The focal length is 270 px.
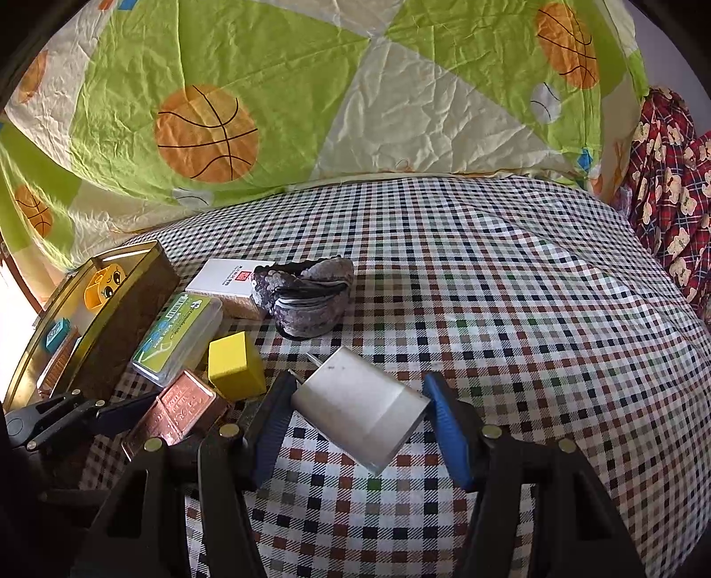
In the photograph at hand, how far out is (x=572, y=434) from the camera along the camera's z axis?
104 mm

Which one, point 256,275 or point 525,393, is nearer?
point 525,393

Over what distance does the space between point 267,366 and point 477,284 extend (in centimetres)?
16.2

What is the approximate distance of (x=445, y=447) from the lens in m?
0.084

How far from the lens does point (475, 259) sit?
218 millimetres

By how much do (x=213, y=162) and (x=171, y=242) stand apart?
0.133 metres

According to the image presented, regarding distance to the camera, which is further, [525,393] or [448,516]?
[525,393]

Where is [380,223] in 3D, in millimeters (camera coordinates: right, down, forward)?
(22, -85, 274)

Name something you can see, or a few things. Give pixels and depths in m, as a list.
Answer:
- white charger (360, 411): 0.098 m

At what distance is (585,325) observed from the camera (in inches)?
5.99

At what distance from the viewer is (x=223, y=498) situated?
48mm

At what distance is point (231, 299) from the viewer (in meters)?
0.184

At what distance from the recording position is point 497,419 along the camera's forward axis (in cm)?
12.2

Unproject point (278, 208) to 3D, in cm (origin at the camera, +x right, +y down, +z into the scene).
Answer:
(-10.7, -13.1, 33.8)

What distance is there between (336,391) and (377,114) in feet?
1.069

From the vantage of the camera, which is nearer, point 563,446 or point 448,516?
point 563,446

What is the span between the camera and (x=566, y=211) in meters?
0.259

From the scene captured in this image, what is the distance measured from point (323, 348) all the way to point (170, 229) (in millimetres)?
378
